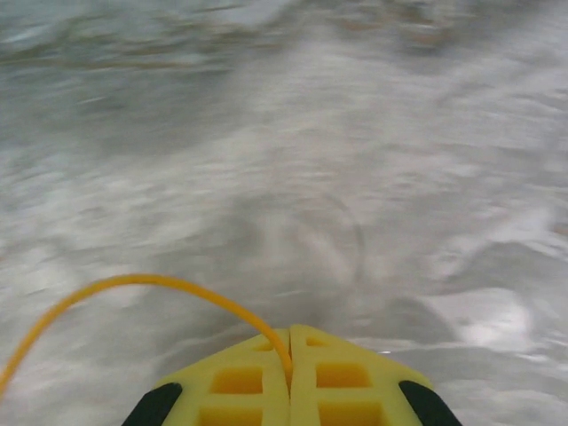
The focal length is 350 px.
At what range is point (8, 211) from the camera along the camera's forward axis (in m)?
0.095

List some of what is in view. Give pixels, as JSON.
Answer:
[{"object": "yellow cable", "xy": [133, 282]}]

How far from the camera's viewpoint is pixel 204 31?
0.103 metres

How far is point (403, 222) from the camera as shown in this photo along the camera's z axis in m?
0.106

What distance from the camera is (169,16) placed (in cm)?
10.2

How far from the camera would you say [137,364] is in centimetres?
9.6

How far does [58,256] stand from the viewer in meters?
0.096

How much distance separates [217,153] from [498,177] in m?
0.088

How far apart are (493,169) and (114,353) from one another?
127mm

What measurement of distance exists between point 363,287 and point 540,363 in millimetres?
62

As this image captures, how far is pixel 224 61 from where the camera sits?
103mm

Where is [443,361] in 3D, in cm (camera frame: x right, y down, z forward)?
(4.8, 4.5, 10.4)

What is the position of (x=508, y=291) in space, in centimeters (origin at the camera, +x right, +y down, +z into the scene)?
(7.0, 2.5, 10.8)

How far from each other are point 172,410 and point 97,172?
7.0 cm

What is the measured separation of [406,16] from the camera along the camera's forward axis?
0.110 m
